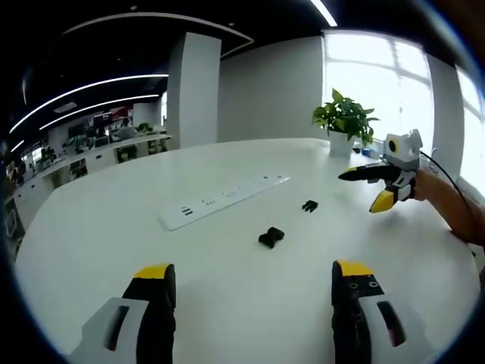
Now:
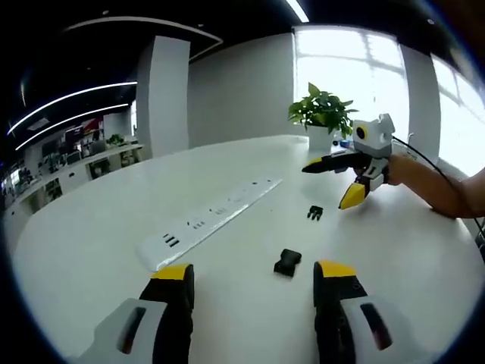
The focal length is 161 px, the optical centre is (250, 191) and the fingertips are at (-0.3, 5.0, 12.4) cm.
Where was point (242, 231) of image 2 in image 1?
[243, 211]
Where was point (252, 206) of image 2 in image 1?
[259, 194]
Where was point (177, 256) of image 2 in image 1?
[189, 222]
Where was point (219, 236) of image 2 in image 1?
[225, 212]
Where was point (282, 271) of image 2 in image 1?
[265, 241]
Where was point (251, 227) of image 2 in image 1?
[252, 209]
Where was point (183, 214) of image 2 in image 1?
[200, 194]
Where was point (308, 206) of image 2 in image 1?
[306, 200]
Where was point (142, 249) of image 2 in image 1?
[161, 214]
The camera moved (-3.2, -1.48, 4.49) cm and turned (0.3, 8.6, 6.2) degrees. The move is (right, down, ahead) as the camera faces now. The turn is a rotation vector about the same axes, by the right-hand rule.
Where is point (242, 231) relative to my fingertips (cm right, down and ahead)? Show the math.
In image 1: (243, 211)
Lens distortion: small
Corrected for the turn = (243, 211) rotated by (-0.3, -8.6, -6.2) degrees = (221, 214)
Parallax in x = 221 - 242 = -21 px
Pixels from centre = 221 - 250 = -29 px
Depth = (focal length × move right - pixels from centre × move ahead) / parallax = (161 × (-3.2) - (-29) × 4.49) / (-21) = (-515.2 - (-130.21)) / (-21) = -384.99 / (-21) = 18.3 cm
Right of the camera ≈ -0.9 cm
Down from the camera ≈ 4.7 cm
From the fingertips = (right, down, depth) - fingertips = (-0.9, 4.7, 18.3) - (-0.3, 5.0, 12.4) = (-0.6, -0.3, 5.9) cm
Would the fingertips close on that exact spot? no
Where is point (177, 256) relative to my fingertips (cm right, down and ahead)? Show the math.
In image 1: (189, 222)
Lens distortion: too large to triangulate
Depth ≈ 14.9 cm
Right of the camera ≈ -7.7 cm
Down from the camera ≈ 7.0 cm
From the fingertips = (right, down, depth) - fingertips = (-7.7, 7.0, 14.9) - (-0.3, 5.0, 12.4) = (-7.4, 2.0, 2.5) cm
Would the fingertips close on that exact spot? no
